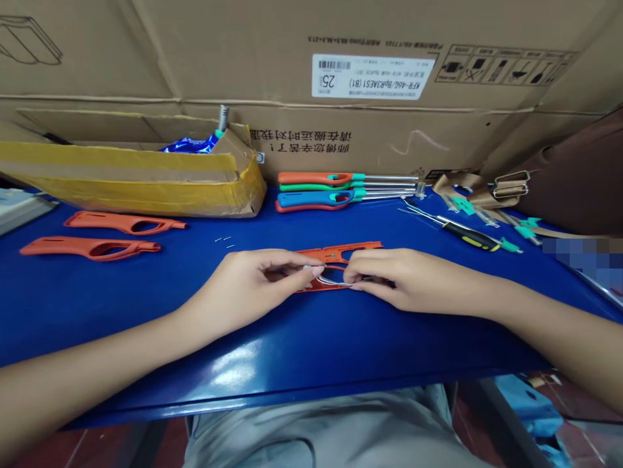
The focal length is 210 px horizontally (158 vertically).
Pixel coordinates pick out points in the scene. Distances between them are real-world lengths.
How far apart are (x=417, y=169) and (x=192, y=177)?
1.277ft

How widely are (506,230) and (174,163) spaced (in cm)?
50.5

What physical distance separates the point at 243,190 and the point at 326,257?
16.4 centimetres

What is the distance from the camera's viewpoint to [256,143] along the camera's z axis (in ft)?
1.082

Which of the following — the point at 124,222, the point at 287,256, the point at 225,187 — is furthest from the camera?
the point at 124,222

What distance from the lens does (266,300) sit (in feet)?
0.598

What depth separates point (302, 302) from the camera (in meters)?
0.237

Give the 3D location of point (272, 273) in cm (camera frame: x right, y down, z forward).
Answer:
(-4.4, 5.9, 23.6)

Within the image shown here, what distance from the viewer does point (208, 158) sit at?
0.226m

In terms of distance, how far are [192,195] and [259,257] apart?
0.540ft

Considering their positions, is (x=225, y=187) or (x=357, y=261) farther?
(x=225, y=187)

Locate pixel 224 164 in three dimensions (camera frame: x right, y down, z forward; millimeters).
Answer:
(-96, -101, 233)

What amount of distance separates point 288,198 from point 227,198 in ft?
0.303

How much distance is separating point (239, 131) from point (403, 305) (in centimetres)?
33.9

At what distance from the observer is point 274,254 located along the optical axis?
0.657 ft

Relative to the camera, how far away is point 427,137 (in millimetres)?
337

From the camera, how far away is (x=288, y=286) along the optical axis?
197mm

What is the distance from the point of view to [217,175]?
0.247m

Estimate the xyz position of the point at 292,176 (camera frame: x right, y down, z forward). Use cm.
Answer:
(-3.2, -12.8, 35.2)

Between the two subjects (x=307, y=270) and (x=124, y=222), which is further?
(x=124, y=222)

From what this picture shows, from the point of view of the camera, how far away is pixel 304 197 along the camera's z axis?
1.113 ft

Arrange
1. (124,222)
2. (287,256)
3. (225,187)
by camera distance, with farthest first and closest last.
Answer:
1. (124,222)
2. (225,187)
3. (287,256)
